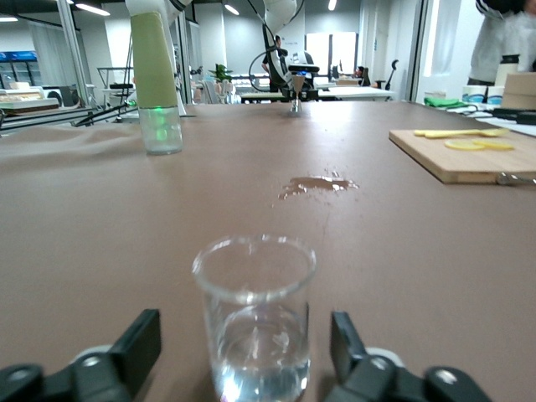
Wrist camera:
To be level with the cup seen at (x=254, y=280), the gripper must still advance 5cm.
